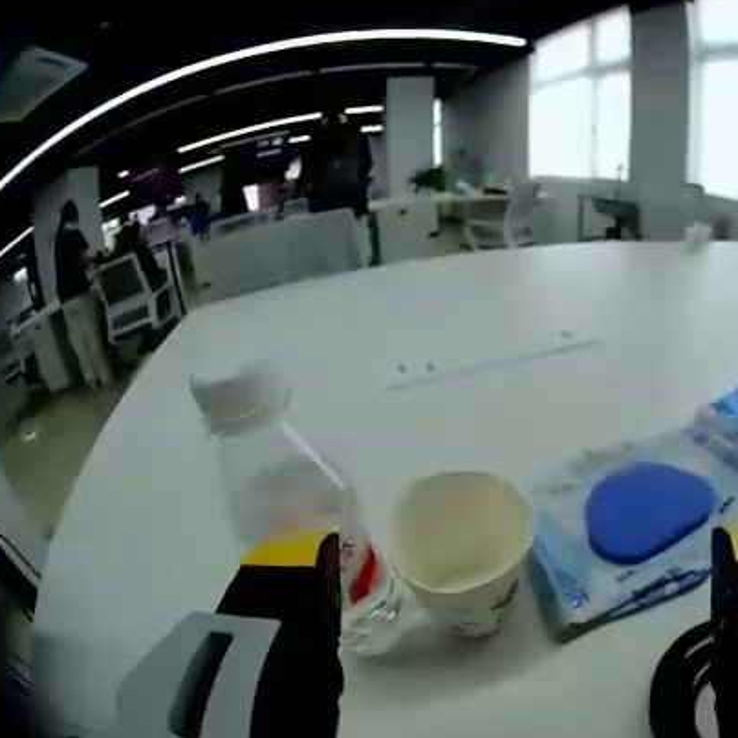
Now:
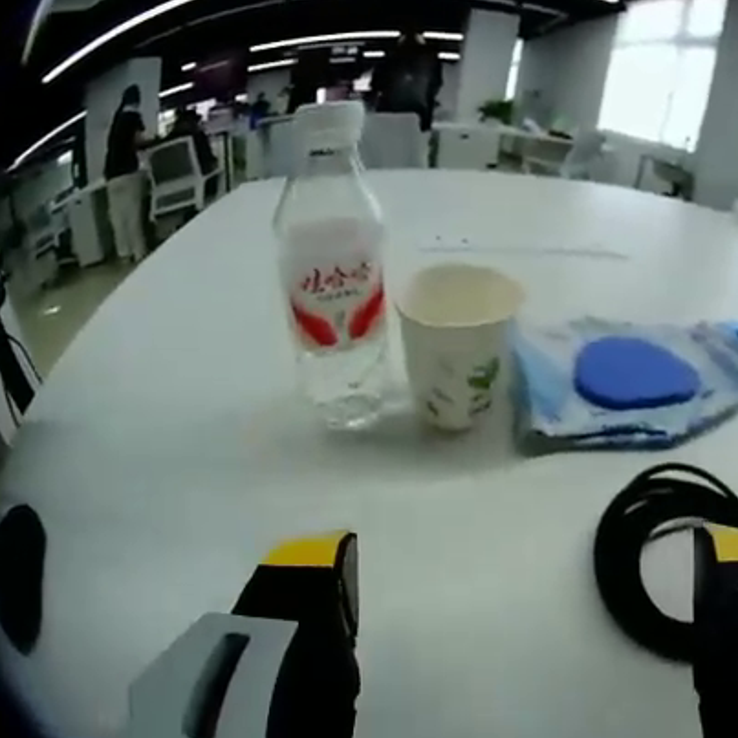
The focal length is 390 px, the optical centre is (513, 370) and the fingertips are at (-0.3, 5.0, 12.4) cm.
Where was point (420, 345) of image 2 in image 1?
[431, 598]
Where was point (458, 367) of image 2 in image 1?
[476, 607]
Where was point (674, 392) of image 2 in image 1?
[693, 519]
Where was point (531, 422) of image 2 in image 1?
[561, 615]
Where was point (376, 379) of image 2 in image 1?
[387, 607]
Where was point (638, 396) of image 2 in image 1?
[659, 540]
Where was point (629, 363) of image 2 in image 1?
[640, 499]
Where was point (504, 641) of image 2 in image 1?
out of view
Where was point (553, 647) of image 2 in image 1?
out of view
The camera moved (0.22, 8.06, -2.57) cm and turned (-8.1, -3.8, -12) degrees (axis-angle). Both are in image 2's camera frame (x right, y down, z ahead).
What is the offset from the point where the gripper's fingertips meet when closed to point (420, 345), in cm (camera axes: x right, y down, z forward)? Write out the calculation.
Same point in image 1: (431, 598)
Lens distortion: too large to triangulate
Estimated depth ≈ 18.3 cm
Right of the camera = (x − centre x) × depth / focal length = (420 − 513) × 18.3 / 390 = -4.4 cm
Down from the camera = (y − centre y) × depth / focal length = (345 − 370) × 18.3 / 390 = -1.2 cm
From the fingertips = (right, down, depth) − fingertips = (-4.4, -1.2, 18.3) − (-0.3, 5.0, 12.4) = (-4.1, -6.2, 5.9) cm
Between the fingers? no
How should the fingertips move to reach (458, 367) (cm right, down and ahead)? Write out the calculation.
Same point in image 1: (476, 607)
Lens distortion: too large to triangulate
Estimated depth ≈ 19.1 cm
Right of the camera = (x − centre x) × depth / focal length = (458 − 513) × 19.1 / 390 = -2.7 cm
Down from the camera = (y − centre y) × depth / focal length = (367 − 370) × 19.1 / 390 = -0.1 cm
From the fingertips = (right, down, depth) − fingertips = (-2.7, -0.1, 19.1) − (-0.3, 5.0, 12.4) = (-2.4, -5.1, 6.7) cm
Between the fingers? no
